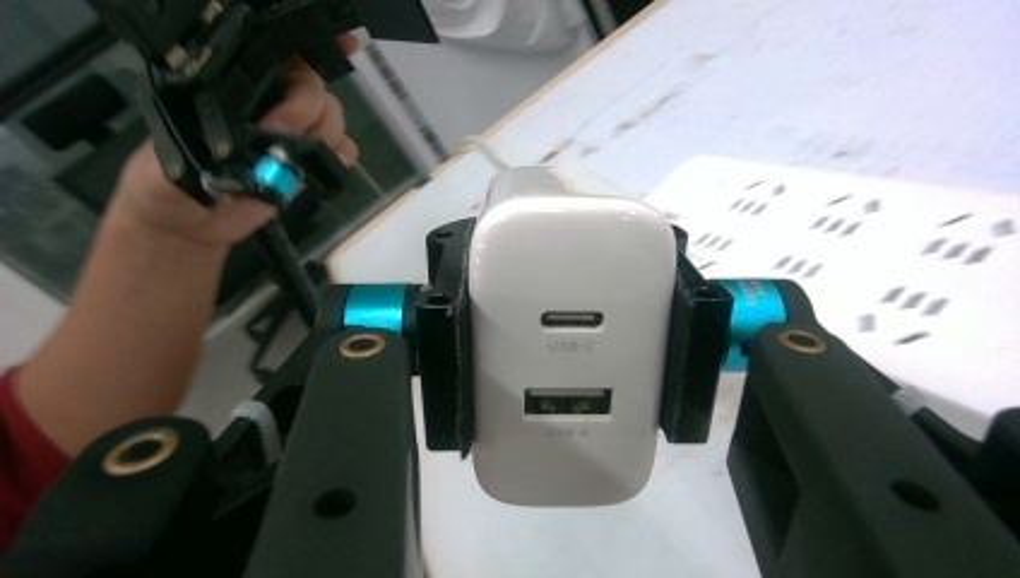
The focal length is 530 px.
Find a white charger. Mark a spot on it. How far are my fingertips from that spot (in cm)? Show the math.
Where the fingertips would meet: at (550, 319), depth ≈ 11.2 cm
White charger: at (571, 261), depth ≈ 8.3 cm
Forward = object depth - fingertip depth = 8.3 - 11.2 = -2.9 cm
Right of the fingertips ≈ 0.1 cm
Down from the fingertips ≈ -1.1 cm
Total distance = √(forward² + right² + down²) = √((-2.9)² + 0.1² + (-1.1)²) = 3.1 cm
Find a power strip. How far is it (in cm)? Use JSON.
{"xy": [898, 249], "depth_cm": 18.8}
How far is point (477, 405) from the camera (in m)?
0.092
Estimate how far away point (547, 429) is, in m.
0.093
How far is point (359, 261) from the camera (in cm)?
53.0
